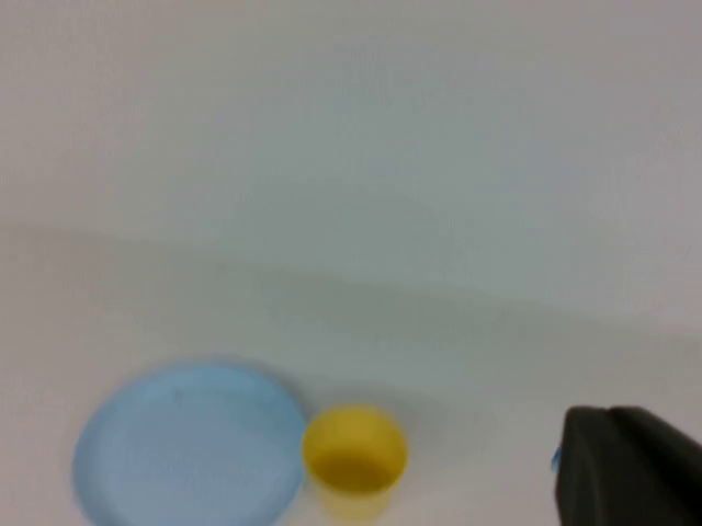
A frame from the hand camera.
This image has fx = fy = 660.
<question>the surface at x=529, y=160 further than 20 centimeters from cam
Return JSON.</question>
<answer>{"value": true}</answer>
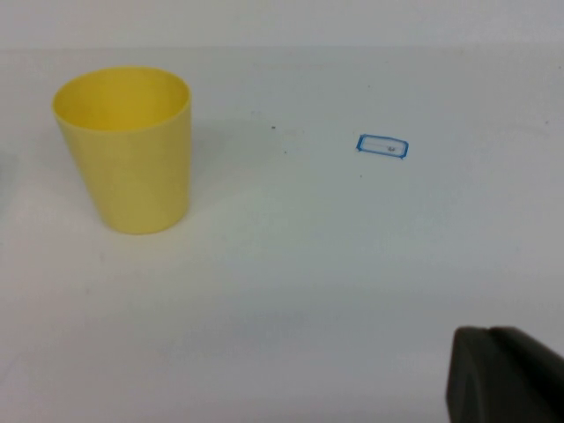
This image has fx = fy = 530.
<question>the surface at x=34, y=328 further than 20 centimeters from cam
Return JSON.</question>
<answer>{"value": true}</answer>
